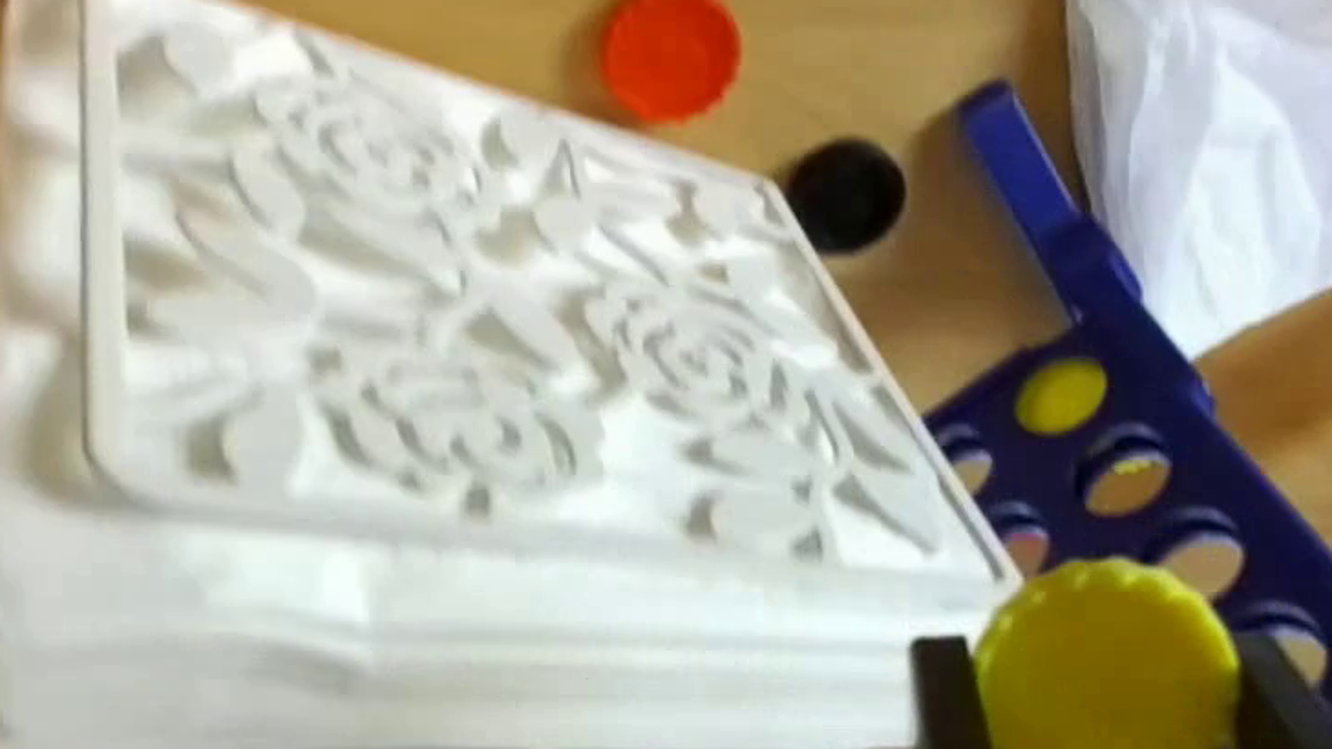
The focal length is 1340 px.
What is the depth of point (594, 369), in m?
0.24
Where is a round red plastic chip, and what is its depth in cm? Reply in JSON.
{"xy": [669, 52], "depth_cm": 30.7}
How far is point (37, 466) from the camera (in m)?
0.16
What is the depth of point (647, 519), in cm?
20.9
